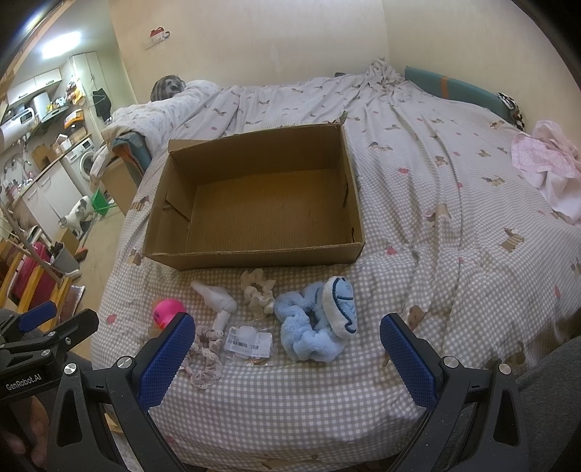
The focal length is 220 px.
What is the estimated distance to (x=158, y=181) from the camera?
53.4 cm

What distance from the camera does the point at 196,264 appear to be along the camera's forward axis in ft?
0.955

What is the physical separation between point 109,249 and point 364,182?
1752 millimetres

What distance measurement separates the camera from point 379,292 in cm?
24.4

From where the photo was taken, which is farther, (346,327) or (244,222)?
(244,222)

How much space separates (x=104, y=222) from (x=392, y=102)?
242.3 cm

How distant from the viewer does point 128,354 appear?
23.5cm

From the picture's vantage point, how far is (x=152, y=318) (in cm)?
28.2

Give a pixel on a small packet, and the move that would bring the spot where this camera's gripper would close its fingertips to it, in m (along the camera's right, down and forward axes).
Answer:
[249,341], offset (-0.047, 0.069, 0.114)

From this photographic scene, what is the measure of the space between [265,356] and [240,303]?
0.259 feet

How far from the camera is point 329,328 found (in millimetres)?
222

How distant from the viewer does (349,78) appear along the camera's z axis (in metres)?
1.163

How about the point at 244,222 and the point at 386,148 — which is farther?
the point at 386,148

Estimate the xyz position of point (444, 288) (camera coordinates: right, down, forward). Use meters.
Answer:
(0.193, 0.046, 0.226)

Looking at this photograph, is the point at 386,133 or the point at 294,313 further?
the point at 386,133

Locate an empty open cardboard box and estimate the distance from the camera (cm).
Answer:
(254,218), 36.6 cm

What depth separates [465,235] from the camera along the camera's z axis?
0.906ft

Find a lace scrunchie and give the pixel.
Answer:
[203,358]

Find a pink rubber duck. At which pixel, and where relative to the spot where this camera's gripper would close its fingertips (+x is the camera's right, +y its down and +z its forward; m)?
(165, 312), offset (-0.161, 0.043, 0.122)

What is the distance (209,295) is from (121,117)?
33.81 inches

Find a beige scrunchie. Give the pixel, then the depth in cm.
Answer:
(259,295), 26.2 cm

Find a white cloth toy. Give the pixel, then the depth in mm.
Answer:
(218, 300), 261 mm

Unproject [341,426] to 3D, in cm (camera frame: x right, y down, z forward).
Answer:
(5.2, 17.0, 16.4)
